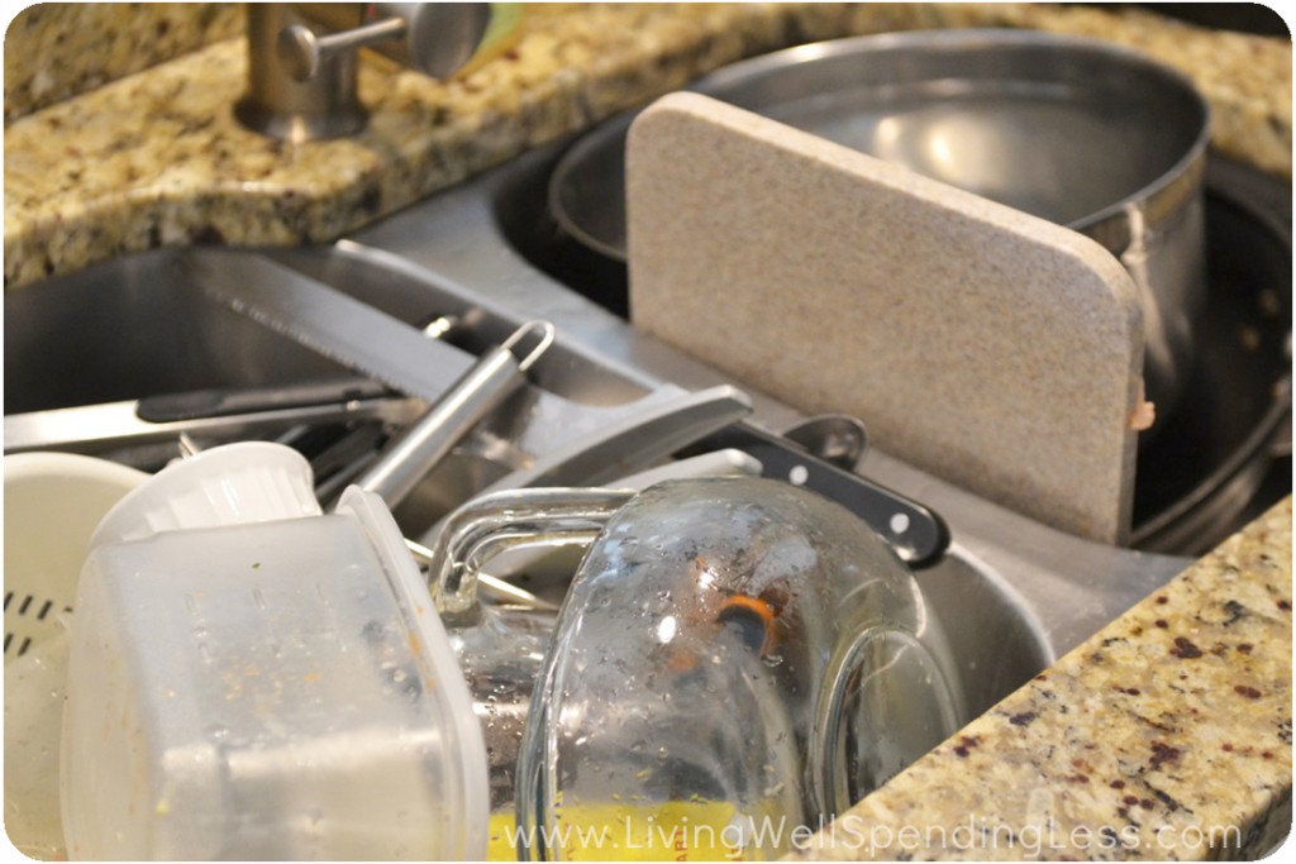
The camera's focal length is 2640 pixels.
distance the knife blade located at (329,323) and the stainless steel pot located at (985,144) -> 34 cm
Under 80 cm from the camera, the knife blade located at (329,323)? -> No
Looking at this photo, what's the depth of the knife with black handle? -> 95 cm
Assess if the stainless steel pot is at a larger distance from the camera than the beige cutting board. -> Yes
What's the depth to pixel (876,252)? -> 98 cm
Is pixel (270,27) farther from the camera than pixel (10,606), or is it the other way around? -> Pixel (270,27)
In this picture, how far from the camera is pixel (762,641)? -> 78 cm
